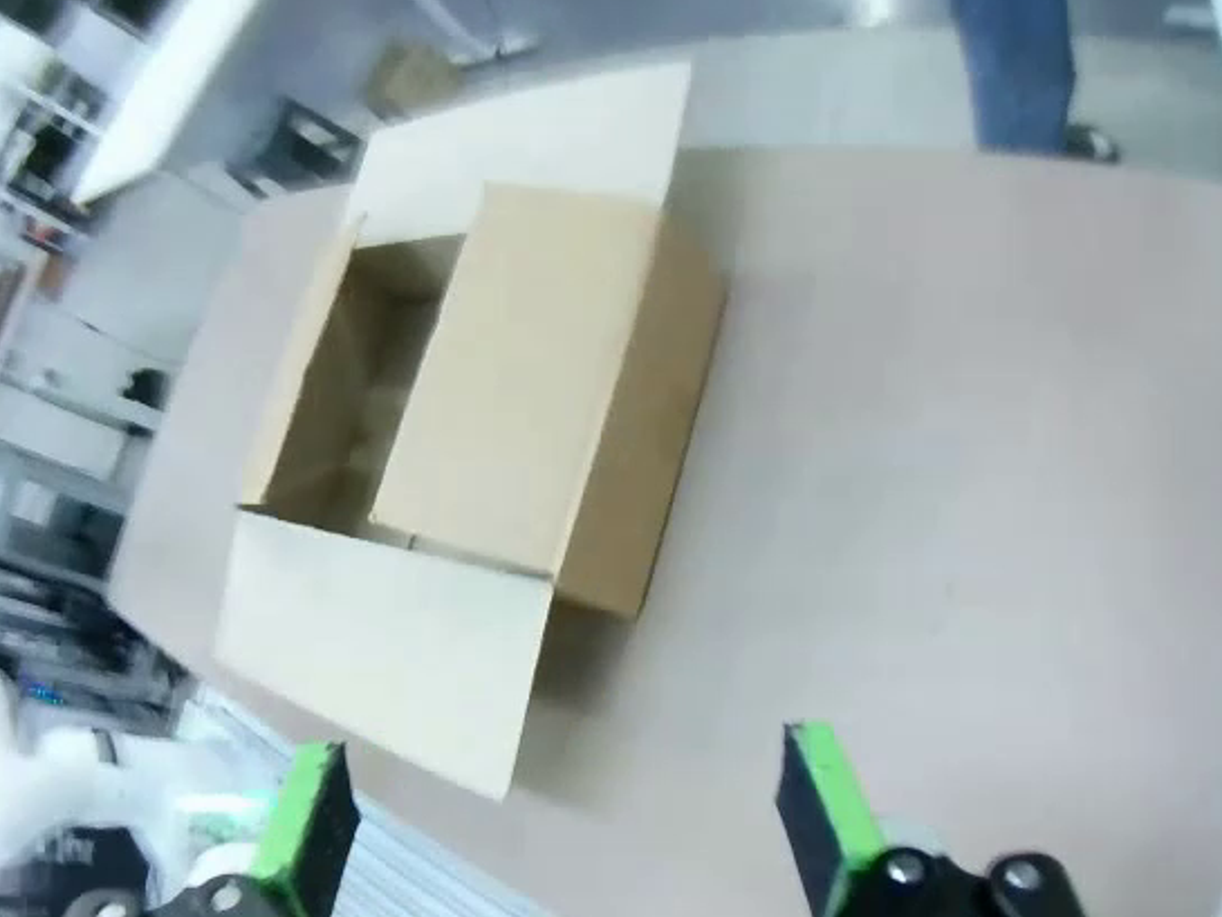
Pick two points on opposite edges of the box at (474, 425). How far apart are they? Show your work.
Physical size ≈ 37.7 cm
Endpoints: (385, 745), (540, 190)
Apparent size = √((540 − 385)² + (745 − 190)²) = 576 px
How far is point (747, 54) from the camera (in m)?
1.72
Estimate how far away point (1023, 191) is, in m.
0.45
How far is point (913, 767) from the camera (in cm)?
40.2
